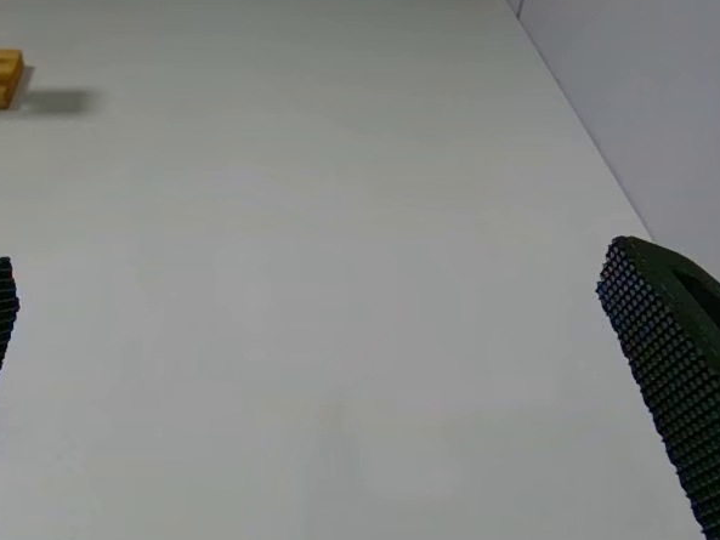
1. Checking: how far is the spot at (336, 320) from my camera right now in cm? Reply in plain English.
The spot at (336, 320) appears at a camera distance of 40.8 cm.
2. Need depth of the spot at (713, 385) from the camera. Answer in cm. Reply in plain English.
The distance between the lens and the spot at (713, 385) is 10.1 cm.
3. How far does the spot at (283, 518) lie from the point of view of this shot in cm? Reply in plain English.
The z-distance from the camera to the spot at (283, 518) is 29.6 cm.
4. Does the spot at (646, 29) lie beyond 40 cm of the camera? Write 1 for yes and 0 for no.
1
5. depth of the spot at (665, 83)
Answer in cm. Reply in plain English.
The spot at (665, 83) has a depth from the camera of 52.8 cm.
